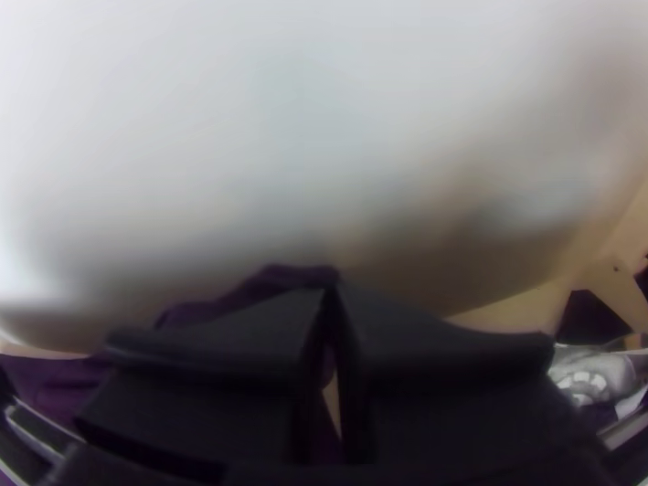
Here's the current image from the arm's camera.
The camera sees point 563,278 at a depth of 23.9 cm.
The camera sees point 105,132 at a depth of 16.2 cm.
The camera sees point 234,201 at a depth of 21.2 cm.
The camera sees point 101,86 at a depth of 14.0 cm.
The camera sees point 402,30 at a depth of 14.3 cm.
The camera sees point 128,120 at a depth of 16.0 cm.
